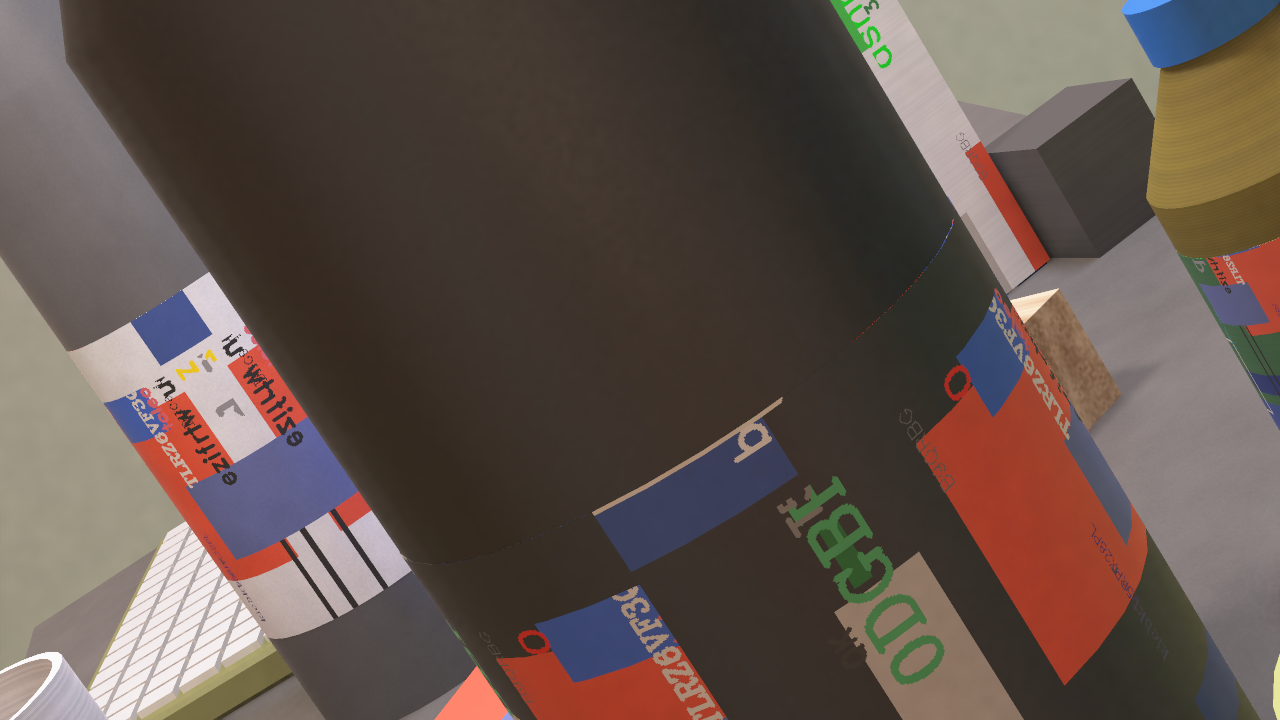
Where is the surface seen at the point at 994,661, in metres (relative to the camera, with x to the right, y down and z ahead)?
(0.044, 0.037, 0.307)

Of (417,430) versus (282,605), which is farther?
(282,605)

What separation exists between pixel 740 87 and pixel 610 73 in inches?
0.68

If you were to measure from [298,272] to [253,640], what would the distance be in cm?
65.1

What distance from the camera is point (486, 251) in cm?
28.9

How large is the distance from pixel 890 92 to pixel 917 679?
535mm

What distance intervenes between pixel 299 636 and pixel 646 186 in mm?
540

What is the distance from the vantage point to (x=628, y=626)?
30.4cm

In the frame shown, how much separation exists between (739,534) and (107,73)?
9.4cm

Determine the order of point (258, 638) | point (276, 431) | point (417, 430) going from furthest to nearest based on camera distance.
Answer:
point (258, 638)
point (276, 431)
point (417, 430)

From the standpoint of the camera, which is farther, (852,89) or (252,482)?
(252,482)

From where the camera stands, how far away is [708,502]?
297 mm

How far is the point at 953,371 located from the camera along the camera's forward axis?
30.9 cm

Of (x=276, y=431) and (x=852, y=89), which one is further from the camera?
(x=276, y=431)

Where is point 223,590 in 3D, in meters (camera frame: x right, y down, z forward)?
(-0.173, 0.096, 1.033)

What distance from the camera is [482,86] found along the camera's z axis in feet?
0.933

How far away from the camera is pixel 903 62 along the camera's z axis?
82.4 cm

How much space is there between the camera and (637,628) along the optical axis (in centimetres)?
30.4

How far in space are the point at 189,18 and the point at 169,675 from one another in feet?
2.300

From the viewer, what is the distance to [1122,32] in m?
3.447

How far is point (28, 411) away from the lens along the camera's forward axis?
11.452ft

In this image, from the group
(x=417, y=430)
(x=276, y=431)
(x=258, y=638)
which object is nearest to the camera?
(x=417, y=430)

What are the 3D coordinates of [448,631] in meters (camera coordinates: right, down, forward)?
(-0.062, 0.087, 0.802)
